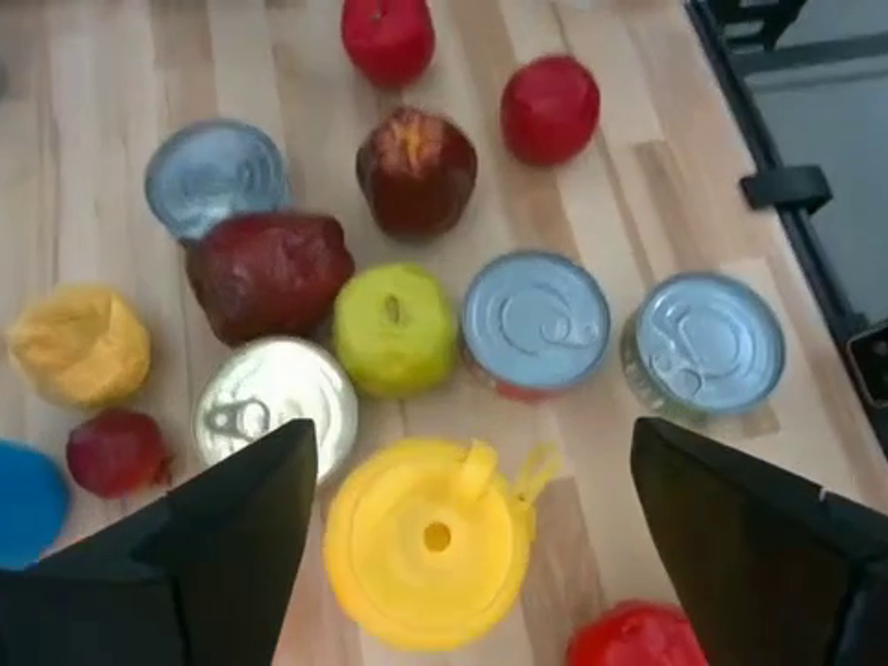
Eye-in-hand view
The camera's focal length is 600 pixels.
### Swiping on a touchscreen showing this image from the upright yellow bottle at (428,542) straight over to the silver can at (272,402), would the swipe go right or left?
left

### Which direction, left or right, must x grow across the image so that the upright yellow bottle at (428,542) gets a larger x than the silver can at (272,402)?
right

